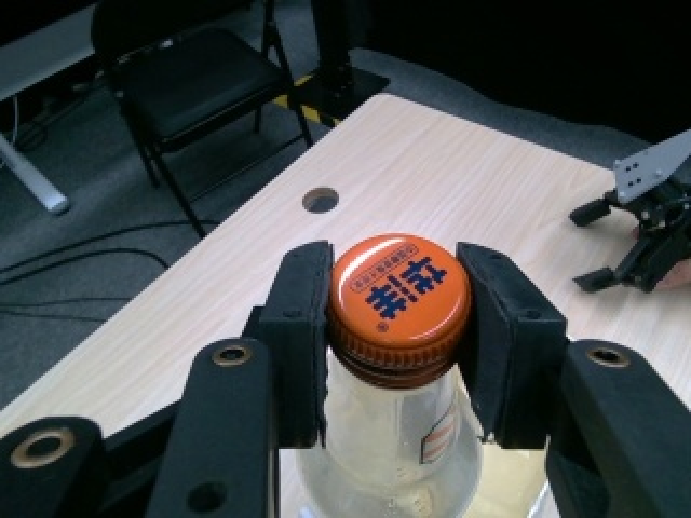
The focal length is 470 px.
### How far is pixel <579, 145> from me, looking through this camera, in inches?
Roughly 56.0 inches.

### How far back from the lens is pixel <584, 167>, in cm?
Roughly 60.8 centimetres.

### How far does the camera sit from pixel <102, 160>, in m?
Roughly 1.756 metres.

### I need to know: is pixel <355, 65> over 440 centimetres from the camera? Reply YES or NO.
NO.

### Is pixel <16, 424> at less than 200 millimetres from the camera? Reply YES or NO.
NO.

